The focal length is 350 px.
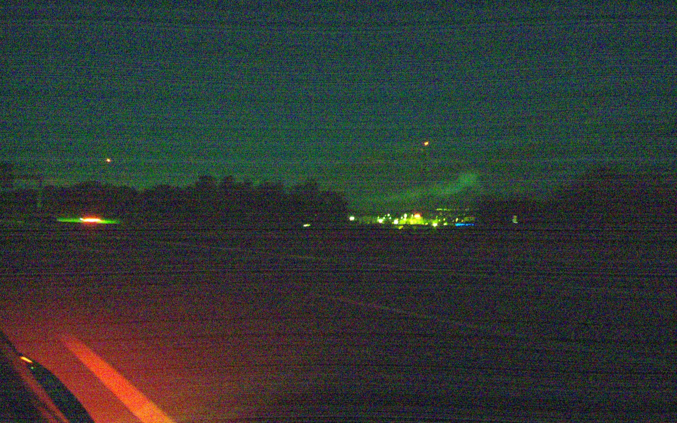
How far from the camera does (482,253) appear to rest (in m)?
10.1

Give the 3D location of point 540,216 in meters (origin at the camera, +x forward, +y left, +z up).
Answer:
(32.06, -18.88, -0.58)

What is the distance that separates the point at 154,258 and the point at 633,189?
30.7 metres

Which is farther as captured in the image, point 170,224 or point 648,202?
point 170,224

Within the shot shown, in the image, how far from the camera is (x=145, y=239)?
2605 centimetres

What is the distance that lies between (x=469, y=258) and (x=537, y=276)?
186 cm

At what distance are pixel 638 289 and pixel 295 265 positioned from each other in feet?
27.7

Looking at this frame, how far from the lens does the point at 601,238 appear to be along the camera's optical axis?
22.2 meters

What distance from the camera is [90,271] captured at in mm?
10621

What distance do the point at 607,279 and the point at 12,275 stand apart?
15.5 metres

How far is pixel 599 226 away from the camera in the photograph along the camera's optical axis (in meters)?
25.7

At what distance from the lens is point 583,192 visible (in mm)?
26885

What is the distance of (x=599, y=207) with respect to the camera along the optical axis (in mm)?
25990

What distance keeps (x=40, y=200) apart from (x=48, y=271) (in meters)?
55.8

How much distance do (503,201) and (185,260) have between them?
1280 inches

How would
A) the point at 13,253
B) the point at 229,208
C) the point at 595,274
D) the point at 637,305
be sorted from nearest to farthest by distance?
the point at 637,305 → the point at 595,274 → the point at 13,253 → the point at 229,208

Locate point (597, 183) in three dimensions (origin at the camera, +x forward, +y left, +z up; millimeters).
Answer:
(24955, -18768, 1849)

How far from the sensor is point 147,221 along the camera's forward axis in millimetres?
78887

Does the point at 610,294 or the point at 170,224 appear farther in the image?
the point at 170,224

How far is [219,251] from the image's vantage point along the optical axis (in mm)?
16208

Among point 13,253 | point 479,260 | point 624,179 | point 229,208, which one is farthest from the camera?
point 229,208

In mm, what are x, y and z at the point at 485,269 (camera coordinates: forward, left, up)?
(9888, -4277, -1606)
